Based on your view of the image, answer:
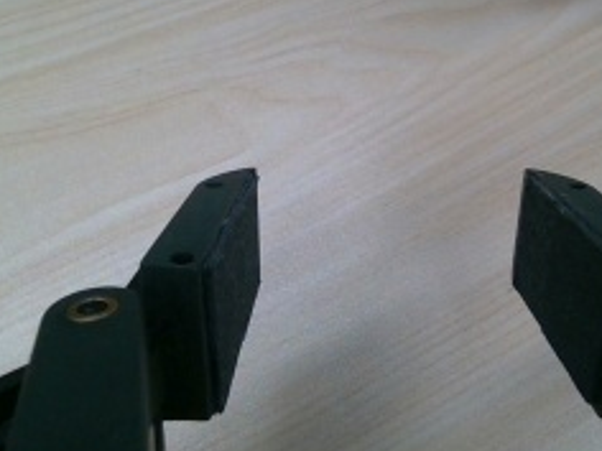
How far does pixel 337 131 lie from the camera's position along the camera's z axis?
0.164 meters

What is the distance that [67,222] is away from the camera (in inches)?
6.06

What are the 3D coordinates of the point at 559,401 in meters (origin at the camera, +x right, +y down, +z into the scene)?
(0.061, 0.041, 0.124)

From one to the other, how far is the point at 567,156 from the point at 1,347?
0.518 feet

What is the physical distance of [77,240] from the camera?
151 millimetres

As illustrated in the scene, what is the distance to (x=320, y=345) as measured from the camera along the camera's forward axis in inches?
5.28

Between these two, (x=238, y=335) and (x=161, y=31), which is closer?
(x=238, y=335)

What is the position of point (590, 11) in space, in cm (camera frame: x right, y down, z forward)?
(10.2, -7.6, 18.4)

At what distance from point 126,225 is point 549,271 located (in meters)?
0.108

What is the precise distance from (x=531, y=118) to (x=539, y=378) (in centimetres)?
7.9

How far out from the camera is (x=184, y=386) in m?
0.082

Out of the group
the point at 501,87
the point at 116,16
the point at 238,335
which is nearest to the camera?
the point at 238,335

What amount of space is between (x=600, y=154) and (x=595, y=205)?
0.082 metres

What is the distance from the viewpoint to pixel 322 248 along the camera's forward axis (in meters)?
0.146

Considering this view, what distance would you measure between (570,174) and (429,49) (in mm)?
61

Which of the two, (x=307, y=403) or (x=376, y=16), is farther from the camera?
(x=376, y=16)

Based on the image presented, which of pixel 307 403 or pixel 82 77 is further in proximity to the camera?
pixel 82 77

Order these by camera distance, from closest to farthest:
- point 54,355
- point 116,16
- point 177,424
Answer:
point 54,355, point 177,424, point 116,16

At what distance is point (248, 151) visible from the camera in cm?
16.2

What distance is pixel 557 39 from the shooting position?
0.178 m

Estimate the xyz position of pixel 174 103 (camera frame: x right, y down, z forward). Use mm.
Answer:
(-38, -37, 172)

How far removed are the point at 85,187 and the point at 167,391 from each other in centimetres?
9.4

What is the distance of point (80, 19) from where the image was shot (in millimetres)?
191
